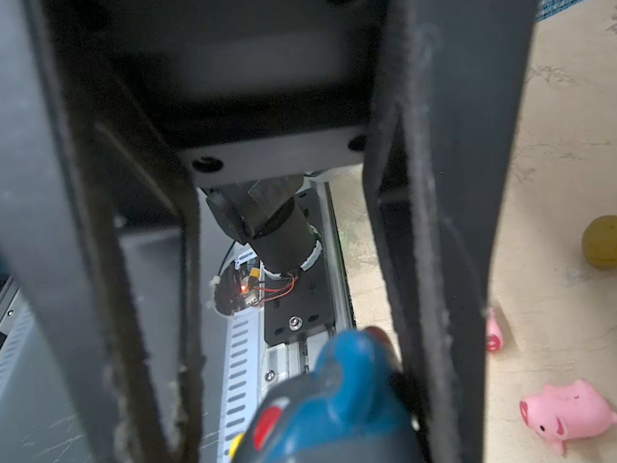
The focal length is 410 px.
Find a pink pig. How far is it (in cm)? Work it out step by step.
Pixel: (564, 412)
Edges: (536, 432), (598, 393)
Apparent size = sqrt((598 - 536)^2 + (432 - 393)^2) = 73 px
Real size: about 4.1 cm
Depth = focal length * real size / apparent size = 410 * 4.1 / 73 = 23.0 cm
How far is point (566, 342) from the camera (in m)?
0.288
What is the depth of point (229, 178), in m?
0.111
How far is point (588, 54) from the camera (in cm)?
47.5
